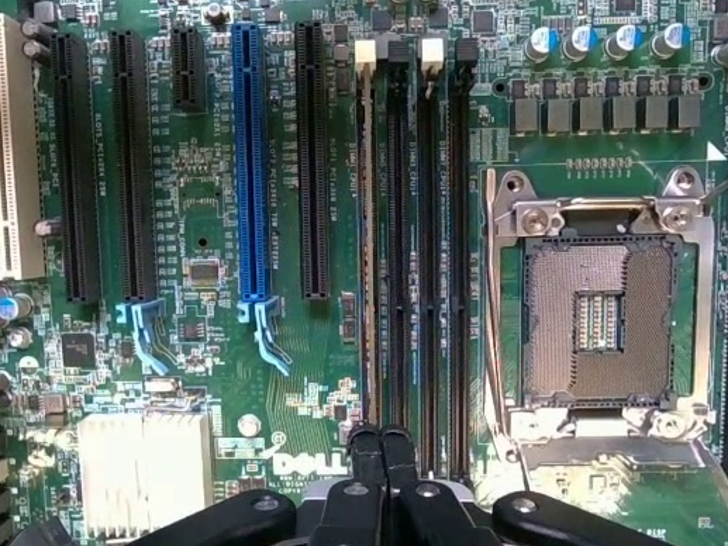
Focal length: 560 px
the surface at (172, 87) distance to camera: 7.1 inches.
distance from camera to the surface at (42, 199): 7.4 inches.
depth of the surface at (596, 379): 7.6 inches.
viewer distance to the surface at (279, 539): 3.8 inches.
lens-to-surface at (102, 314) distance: 7.6 inches.
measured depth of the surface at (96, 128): 7.4 inches.
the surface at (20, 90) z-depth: 7.0 inches.
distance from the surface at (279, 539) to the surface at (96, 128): 6.1 inches.
